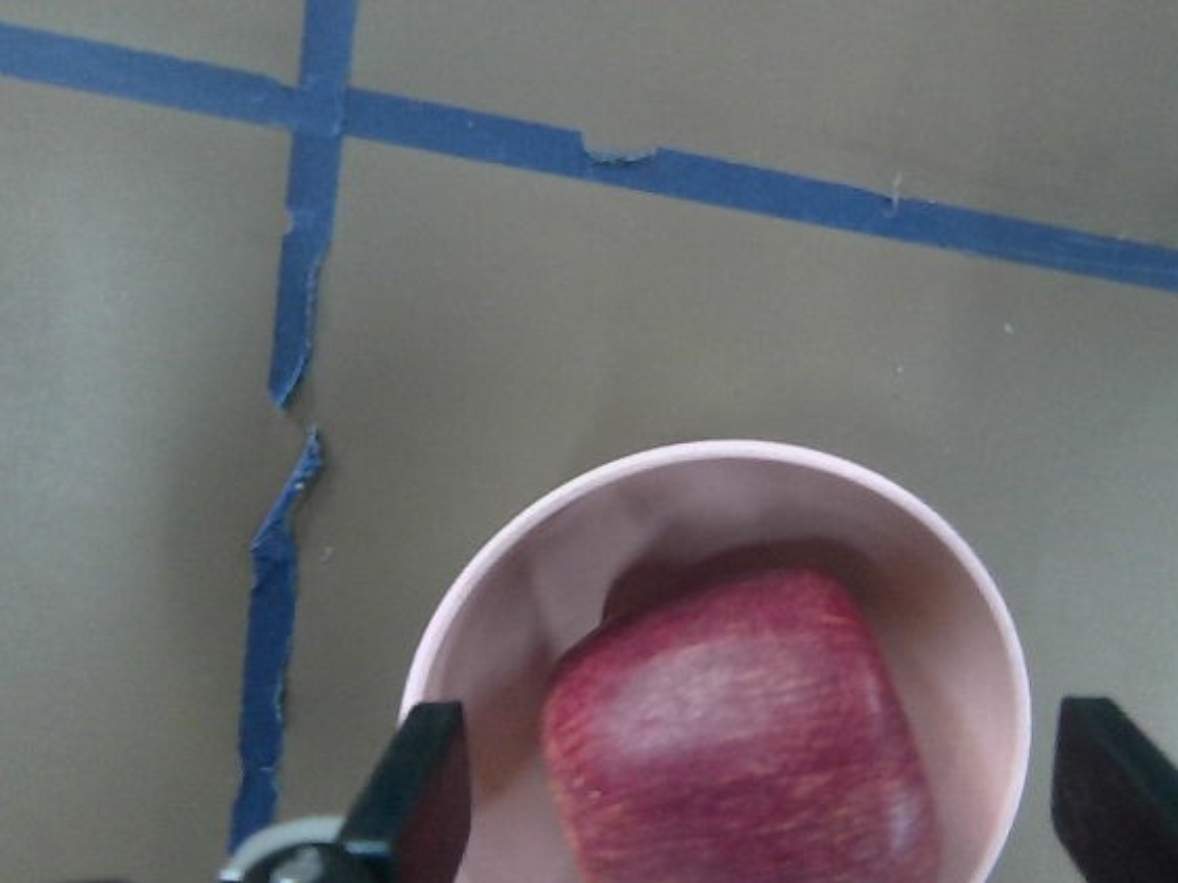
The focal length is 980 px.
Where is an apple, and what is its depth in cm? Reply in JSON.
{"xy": [741, 794], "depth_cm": 17.8}
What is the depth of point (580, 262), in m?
0.217
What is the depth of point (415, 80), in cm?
20.6
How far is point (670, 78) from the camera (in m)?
0.213
